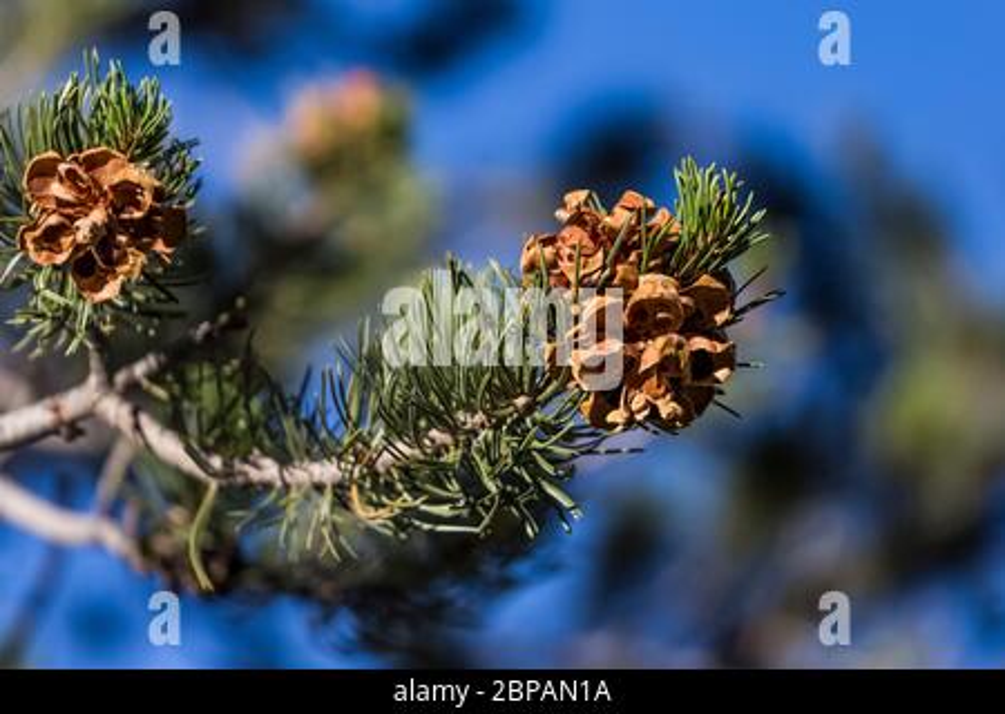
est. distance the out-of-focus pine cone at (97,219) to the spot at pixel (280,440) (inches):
4.5
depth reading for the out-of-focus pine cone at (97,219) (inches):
26.0
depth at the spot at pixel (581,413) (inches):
25.2
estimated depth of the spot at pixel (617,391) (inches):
25.0
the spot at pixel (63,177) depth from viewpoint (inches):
26.1
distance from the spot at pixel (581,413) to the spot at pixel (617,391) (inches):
0.5
